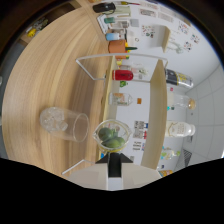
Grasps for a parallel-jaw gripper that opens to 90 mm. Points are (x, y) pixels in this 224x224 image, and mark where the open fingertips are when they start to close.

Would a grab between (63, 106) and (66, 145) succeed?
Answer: Yes

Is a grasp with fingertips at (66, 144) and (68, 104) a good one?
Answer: Yes

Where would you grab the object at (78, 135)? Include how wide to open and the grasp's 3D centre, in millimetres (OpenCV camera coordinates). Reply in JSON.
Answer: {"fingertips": [[66, 144], [74, 106]], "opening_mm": 86, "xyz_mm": [-92, 28, 174]}

